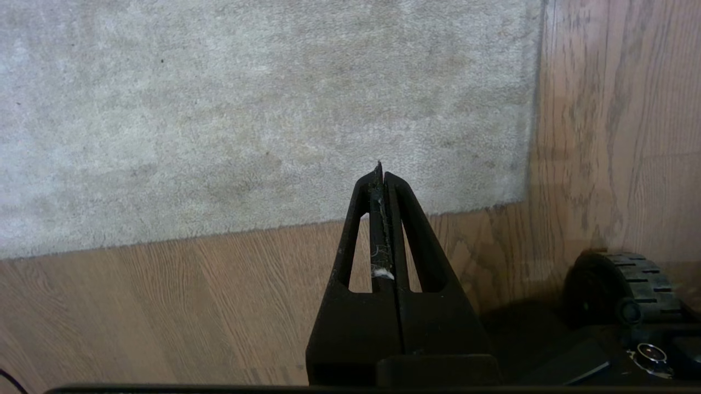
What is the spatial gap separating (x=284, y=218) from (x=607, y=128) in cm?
44.0

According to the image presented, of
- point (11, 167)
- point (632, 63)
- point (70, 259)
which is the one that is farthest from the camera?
point (70, 259)

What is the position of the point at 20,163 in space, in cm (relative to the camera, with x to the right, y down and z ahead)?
(-46.4, -6.0, 49.3)

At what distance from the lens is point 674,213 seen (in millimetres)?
490

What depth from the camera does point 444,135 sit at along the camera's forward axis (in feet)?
1.449

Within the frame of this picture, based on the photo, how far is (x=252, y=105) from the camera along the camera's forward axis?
1.437 feet

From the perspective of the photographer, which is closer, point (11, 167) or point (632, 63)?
point (632, 63)

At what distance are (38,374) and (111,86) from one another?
653 millimetres

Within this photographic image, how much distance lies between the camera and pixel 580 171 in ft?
1.541

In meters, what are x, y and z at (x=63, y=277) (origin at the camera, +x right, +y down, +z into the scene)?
(-0.488, 0.121, 0.597)

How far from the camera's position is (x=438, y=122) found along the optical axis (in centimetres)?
43.6

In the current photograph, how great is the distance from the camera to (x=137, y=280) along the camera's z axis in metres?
0.585

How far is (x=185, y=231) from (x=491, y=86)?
18.11 inches

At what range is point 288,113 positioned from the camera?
44.1 centimetres

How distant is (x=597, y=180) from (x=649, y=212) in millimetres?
98

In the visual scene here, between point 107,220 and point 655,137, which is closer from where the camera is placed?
point 655,137

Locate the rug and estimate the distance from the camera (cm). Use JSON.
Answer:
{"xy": [263, 109], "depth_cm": 44.0}

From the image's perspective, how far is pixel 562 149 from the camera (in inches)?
18.03
